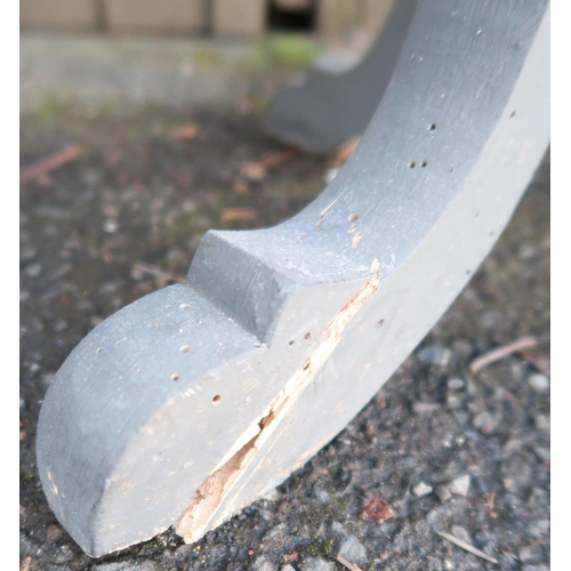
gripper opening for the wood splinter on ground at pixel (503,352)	0.3 cm
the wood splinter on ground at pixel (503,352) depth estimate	32.8 cm
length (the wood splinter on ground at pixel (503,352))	2.4 cm
